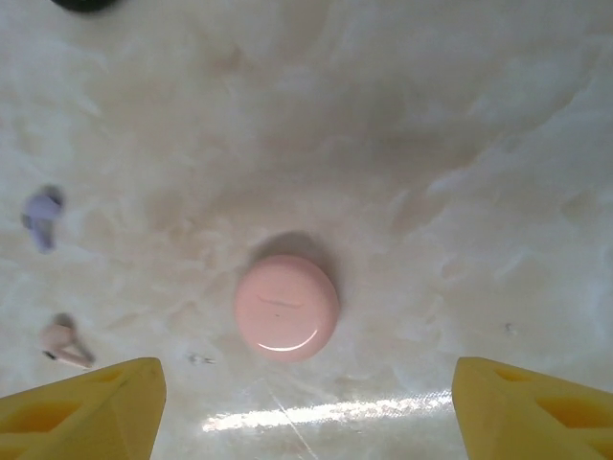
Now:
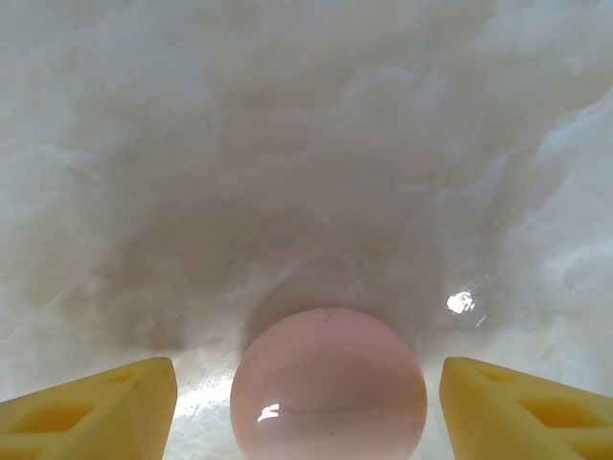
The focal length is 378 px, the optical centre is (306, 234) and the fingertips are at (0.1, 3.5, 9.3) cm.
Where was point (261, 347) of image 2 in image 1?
[252, 275]
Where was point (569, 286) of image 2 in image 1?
[446, 276]
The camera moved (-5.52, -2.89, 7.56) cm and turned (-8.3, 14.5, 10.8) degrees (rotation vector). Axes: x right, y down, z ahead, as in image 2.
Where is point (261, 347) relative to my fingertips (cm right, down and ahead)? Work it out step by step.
Same point in image 1: (252, 275)
Lens distortion: small
Corrected for the turn = (252, 275) rotated by (8.3, -14.5, -10.8) degrees = (154, 240)
Disparity in x = 154 - 261 = -107 px
Pixels from centre = 154 - 306 = -152 px
Depth = (focal length × move right - pixels from centre × move ahead) / disparity = (378 × (-5.52) - (-152) × 7.56) / (-107) = (-2086.56 - (-1149.12)) / (-107) = -937.44 / (-107) = 8.8 cm
Right of the camera = (x - centre x) × depth / focal length = (261 - 306) × 8.8 / 378 = -1.0 cm
Down from the camera = (y - centre y) × depth / focal length = (347 - 234) × 8.8 / 378 = 2.6 cm
Offset = (right, down, depth) - fingertips = (-1.0, 2.6, 8.8) - (0.1, 3.5, 9.3) = (-1.1, -0.9, -0.5) cm
Would the fingertips close on that exact spot? maybe
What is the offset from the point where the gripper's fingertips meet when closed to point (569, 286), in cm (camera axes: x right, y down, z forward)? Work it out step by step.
Same point in image 1: (446, 276)
Lens distortion: small
Corrected for the turn = (446, 276) rotated by (8.3, -14.5, -10.8) degrees = (345, 204)
Disparity in x = 345 - 569 = -224 px
Pixels from centre = 345 - 306 = 39 px
Depth = (focal length × move right - pixels from centre × move ahead) / disparity = (378 × (-5.52) - 39 × 7.56) / (-224) = (-2086.56 - 294.84) / (-224) = -2381.4 / (-224) = 10.6 cm
Right of the camera = (x - centre x) × depth / focal length = (569 - 306) × 10.6 / 378 = 7.4 cm
Down from the camera = (y - centre y) × depth / focal length = (286 - 234) × 10.6 / 378 = 1.5 cm
Offset = (right, down, depth) - fingertips = (7.4, 1.5, 10.6) - (0.1, 3.5, 9.3) = (7.3, -2.0, 1.3) cm
Would the fingertips close on that exact spot? no
